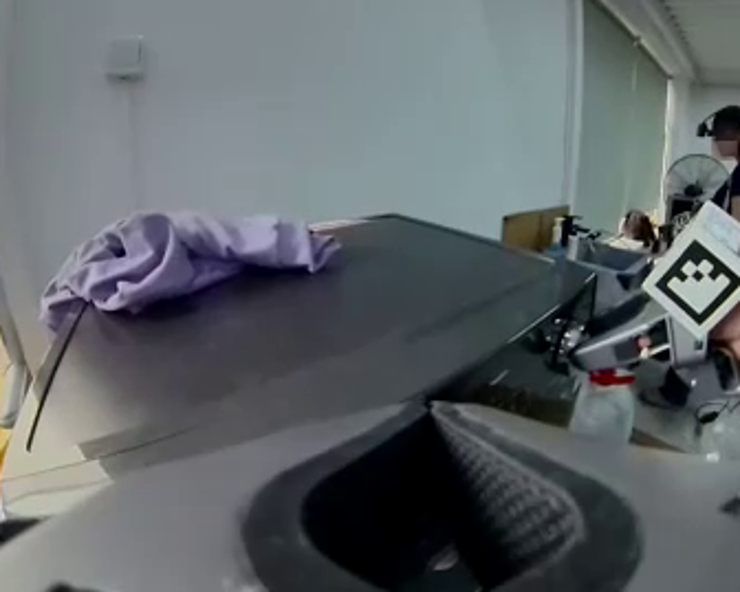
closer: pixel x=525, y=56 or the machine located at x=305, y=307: the machine located at x=305, y=307
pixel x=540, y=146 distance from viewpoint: 1.4 metres
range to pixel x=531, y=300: 0.3 metres
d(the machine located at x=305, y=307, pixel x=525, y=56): 1.5 metres
